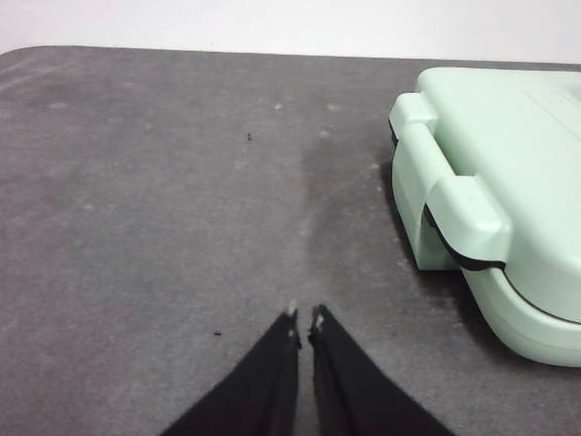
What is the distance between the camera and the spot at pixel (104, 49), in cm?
about 65.7 centimetres

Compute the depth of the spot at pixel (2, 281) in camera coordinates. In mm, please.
about 287 millimetres

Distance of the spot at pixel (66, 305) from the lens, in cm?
about 27.3 centimetres

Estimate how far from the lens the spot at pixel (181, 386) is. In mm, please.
about 233 millimetres

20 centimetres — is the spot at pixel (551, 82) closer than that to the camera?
no

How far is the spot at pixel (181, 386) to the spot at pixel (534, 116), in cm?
about 27.1 centimetres

